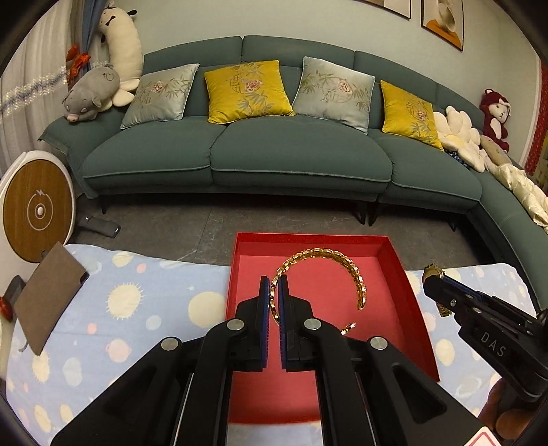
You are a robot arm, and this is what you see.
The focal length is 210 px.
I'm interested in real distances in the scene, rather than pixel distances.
<question>What distance is there between the point at (343, 301) and the point at (431, 230)? No need to be exact.</question>
<answer>111 cm.</answer>
<question>Distance between the point at (167, 238) and the point at (303, 347) please
No need to be exact.</question>
<answer>94 cm.</answer>
<question>The point at (431, 230) or the point at (343, 301), which one's closer?</question>
<answer>The point at (343, 301).</answer>
